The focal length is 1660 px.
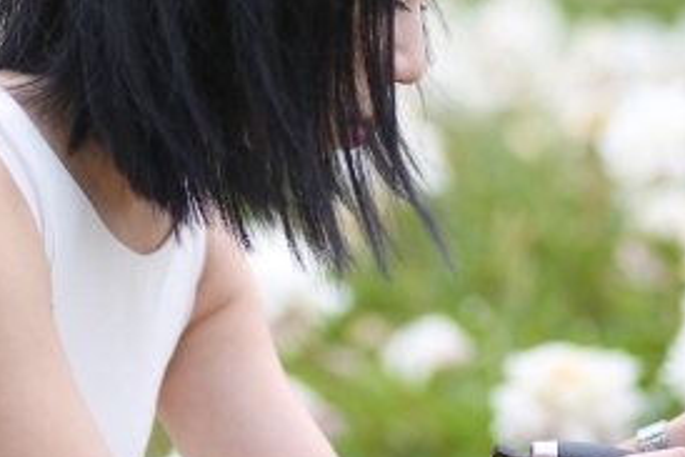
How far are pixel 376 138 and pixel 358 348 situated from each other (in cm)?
212

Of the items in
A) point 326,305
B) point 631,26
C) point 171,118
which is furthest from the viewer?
point 631,26

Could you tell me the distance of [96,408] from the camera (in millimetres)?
1604

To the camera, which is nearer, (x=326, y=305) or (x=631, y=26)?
(x=326, y=305)

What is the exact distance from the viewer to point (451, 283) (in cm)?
379

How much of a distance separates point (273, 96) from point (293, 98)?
35 mm

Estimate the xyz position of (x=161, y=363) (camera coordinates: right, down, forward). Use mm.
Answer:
(-183, 136, 1684)

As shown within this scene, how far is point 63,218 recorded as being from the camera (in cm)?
146

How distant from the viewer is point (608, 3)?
31.5ft

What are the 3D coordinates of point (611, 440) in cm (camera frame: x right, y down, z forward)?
(37, 29, 229)

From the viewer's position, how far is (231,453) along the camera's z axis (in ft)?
5.87

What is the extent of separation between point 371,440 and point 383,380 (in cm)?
12

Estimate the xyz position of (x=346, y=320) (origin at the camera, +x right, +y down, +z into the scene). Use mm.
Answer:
(9, 208, 3752)

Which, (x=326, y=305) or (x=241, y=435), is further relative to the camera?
(x=326, y=305)

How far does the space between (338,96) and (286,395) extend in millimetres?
459

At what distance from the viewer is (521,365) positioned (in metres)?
2.35

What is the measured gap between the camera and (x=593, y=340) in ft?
10.4

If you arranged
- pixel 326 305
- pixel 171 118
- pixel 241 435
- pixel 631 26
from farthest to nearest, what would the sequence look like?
1. pixel 631 26
2. pixel 326 305
3. pixel 241 435
4. pixel 171 118

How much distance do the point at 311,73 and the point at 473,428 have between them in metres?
1.49

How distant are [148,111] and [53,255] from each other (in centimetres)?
16

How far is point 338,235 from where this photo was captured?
1.50 m

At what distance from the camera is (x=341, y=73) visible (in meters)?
1.46

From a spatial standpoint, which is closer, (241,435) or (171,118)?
(171,118)
